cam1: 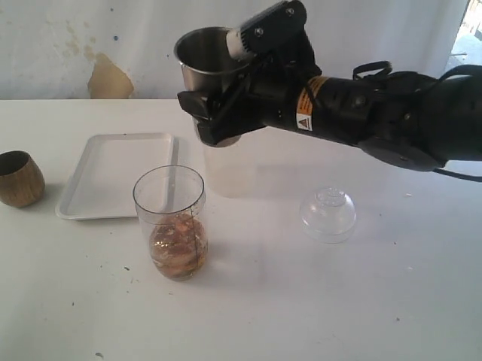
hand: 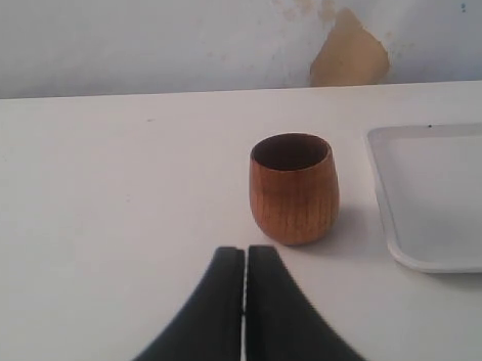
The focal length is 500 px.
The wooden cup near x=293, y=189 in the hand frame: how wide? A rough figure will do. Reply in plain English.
That'd be about 0.07 metres.
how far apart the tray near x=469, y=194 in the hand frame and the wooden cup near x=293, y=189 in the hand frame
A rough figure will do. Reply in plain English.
Best guess: 0.18 metres.
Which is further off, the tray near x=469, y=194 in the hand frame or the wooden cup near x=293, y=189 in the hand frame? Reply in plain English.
The tray is further away.
